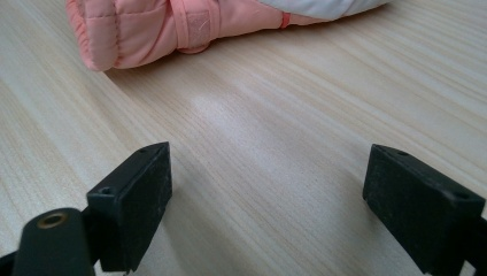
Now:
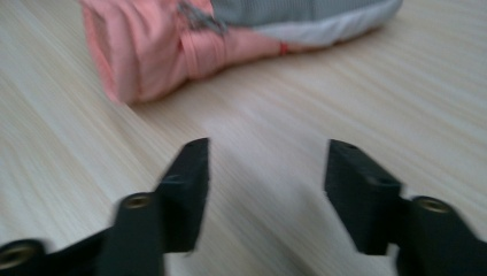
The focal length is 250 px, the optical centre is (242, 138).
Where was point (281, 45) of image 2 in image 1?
[283, 15]
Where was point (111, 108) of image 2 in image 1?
[89, 80]
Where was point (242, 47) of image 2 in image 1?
[240, 14]
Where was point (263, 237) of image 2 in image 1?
[258, 226]
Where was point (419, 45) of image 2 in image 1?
[430, 25]
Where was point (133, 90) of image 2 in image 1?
[112, 54]
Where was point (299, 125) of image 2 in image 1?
[300, 104]
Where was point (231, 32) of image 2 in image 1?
out of view
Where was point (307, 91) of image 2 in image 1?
[309, 68]
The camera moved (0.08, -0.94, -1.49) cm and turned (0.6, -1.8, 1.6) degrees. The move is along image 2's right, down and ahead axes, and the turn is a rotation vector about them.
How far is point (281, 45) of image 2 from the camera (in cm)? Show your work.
Match in image 1: (283, 15)
Lens distortion: small
Without the rotation = (283, 15) rotated by (-0.6, 1.8, -1.6) degrees = (287, 16)
Disparity in y = 16 - 45 = -29 px
Pixels from centre = 16 - 138 = -122 px
Depth = (focal length * move down - pixels from centre * move ahead) / disparity = (250 * (-0.94) - (-122) * (-1.49)) / (-29) = (-235 - 181.78) / (-29) = -416.78 / (-29) = 14.4 cm
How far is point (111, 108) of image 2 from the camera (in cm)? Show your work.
Match in image 1: (89, 80)
Lens distortion: small
Without the rotation = (89, 80) rotated by (-0.6, 1.8, -1.6) degrees = (98, 88)
Disparity in y = 88 - 108 = -20 px
Pixels from centre = 88 - 138 = -50 px
Depth = (focal length * move down - pixels from centre * move ahead) / disparity = (250 * (-0.94) - (-50) * (-1.49)) / (-20) = (-235 - 74.5) / (-20) = -309.5 / (-20) = 15.5 cm
